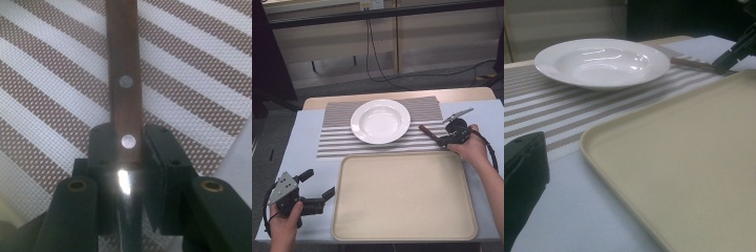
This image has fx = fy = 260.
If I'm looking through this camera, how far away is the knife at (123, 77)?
It's 0.096 meters away.

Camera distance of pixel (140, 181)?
I'd estimate 0.085 meters.

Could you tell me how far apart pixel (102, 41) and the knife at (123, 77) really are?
Looks like 0.051 meters.

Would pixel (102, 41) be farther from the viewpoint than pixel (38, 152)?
Yes.

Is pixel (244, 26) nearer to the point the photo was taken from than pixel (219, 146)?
No.

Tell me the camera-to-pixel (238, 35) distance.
About 0.140 meters.

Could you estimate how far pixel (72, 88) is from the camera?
I'd estimate 0.126 meters.

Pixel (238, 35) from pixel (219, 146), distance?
I'd say 0.064 meters.

